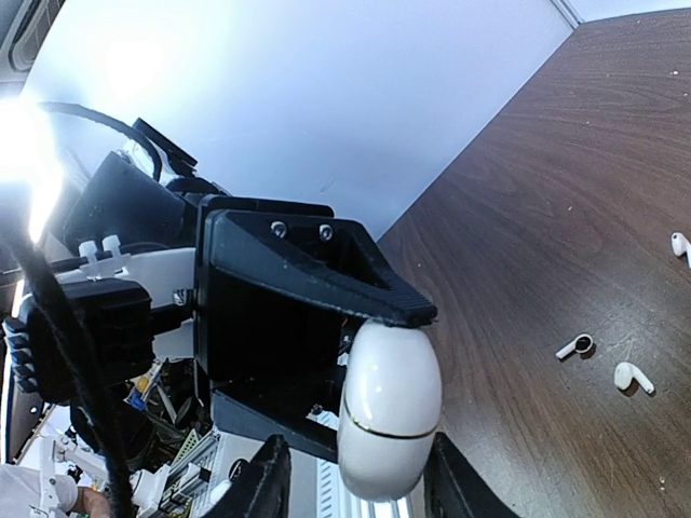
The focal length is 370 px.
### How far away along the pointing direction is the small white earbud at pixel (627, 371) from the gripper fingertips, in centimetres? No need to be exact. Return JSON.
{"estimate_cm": 8}

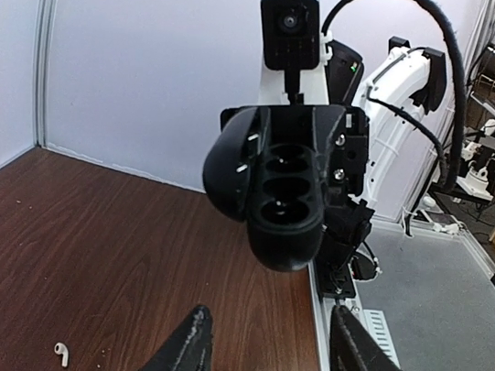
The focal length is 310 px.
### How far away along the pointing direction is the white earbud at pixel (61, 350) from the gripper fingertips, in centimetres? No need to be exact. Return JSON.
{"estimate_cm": 8}

